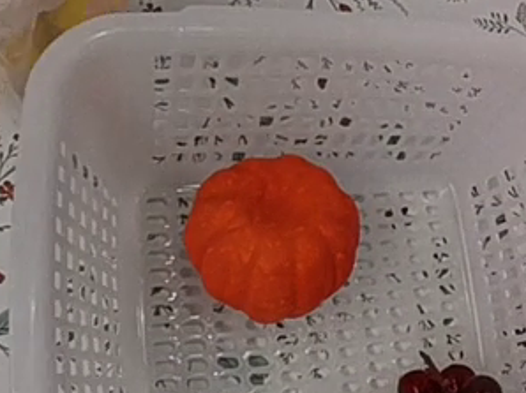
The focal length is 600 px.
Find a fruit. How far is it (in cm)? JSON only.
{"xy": [274, 228], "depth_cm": 25.4}
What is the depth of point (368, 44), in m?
0.258
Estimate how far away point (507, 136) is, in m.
0.311
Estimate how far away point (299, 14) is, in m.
0.254
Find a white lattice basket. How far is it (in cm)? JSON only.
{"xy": [463, 138], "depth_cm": 32.3}
